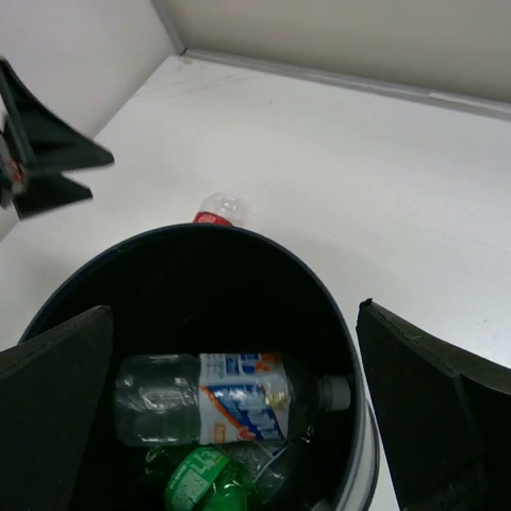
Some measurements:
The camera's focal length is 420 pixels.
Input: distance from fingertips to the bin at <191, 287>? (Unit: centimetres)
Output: 19.2
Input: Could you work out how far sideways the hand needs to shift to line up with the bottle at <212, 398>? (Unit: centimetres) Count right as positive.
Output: -2.3
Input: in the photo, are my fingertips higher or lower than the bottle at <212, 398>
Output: higher
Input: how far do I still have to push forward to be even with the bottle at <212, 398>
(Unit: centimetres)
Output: 4.6
